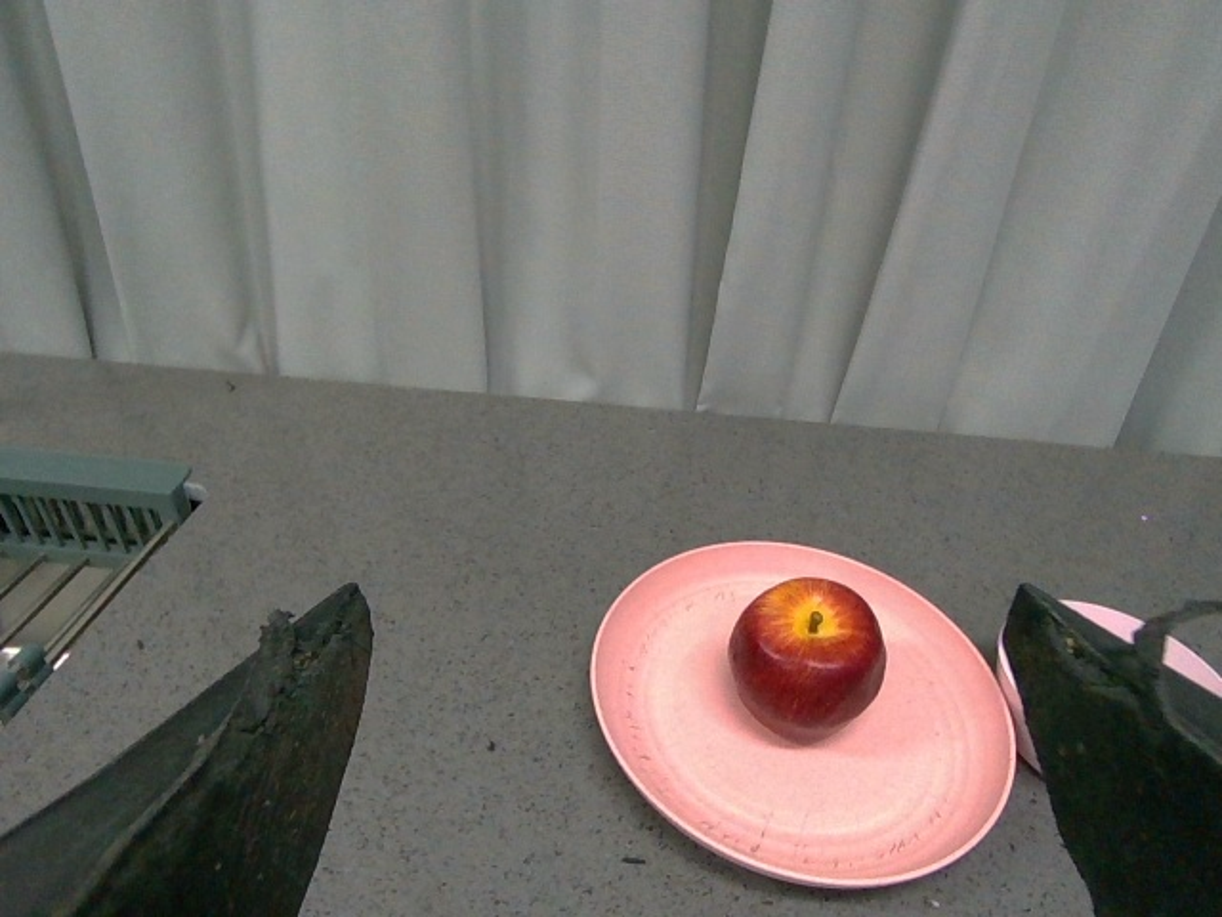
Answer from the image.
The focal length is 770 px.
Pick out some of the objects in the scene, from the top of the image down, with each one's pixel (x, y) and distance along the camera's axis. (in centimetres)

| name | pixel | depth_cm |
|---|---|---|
| green dish rack | [75, 528] | 61.4 |
| red apple | [806, 658] | 37.6 |
| pink plate | [902, 793] | 39.1 |

